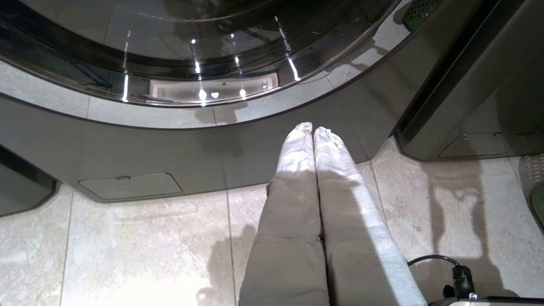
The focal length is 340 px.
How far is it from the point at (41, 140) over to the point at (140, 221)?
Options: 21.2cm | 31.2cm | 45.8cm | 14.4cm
31.2cm
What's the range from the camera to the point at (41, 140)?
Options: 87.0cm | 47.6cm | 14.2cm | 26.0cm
47.6cm
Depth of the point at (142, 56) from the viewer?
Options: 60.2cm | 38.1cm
38.1cm
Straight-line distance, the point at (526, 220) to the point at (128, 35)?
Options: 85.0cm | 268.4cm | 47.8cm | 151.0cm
85.0cm
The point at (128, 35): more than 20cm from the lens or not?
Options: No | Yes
Yes
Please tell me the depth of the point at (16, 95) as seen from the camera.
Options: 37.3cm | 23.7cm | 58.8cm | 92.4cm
37.3cm
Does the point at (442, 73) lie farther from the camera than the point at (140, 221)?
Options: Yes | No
No
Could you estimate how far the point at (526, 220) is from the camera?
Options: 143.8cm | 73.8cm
73.8cm
